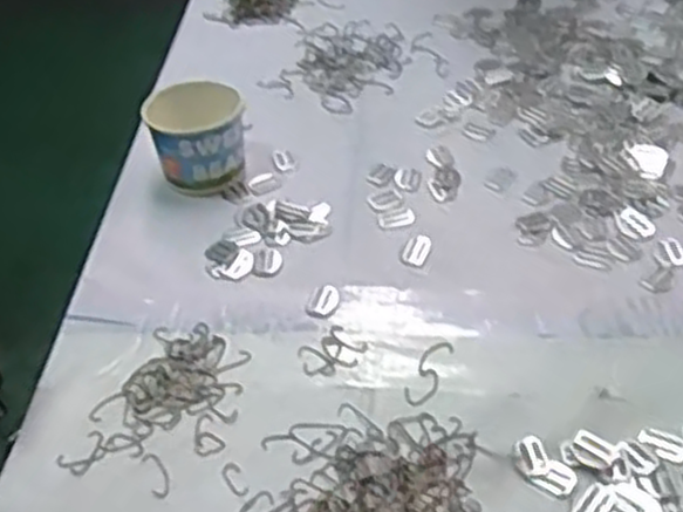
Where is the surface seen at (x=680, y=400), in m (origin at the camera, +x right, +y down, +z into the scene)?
(0.250, 0.106, 0.668)

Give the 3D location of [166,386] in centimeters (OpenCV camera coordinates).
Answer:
(-13.6, 10.1, 70.6)

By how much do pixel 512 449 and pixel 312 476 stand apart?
14.4 cm

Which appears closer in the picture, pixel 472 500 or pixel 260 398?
pixel 472 500

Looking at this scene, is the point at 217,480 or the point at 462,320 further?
the point at 462,320

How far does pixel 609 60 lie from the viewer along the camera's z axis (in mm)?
1039

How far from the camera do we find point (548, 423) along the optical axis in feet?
2.16

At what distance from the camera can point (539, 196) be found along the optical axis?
869 mm

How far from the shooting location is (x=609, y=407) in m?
0.67

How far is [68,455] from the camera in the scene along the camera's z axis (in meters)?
0.66

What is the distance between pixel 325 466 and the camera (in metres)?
0.64

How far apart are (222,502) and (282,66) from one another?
0.61m

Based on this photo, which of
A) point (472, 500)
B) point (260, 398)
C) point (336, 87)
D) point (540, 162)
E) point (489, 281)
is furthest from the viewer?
point (336, 87)

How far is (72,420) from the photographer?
68.4 cm

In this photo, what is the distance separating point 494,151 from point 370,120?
146mm

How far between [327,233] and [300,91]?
26.1 centimetres

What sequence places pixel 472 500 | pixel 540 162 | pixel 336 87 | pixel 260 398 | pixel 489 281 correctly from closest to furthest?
pixel 472 500 → pixel 260 398 → pixel 489 281 → pixel 540 162 → pixel 336 87

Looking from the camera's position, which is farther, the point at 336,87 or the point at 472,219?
the point at 336,87

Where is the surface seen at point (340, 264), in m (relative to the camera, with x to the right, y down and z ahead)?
(-0.001, 0.008, 0.811)

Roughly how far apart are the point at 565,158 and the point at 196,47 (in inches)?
20.19

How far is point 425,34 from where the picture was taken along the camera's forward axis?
1.12 meters

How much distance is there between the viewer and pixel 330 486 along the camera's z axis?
24.73 inches

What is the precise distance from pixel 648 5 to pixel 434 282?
576mm
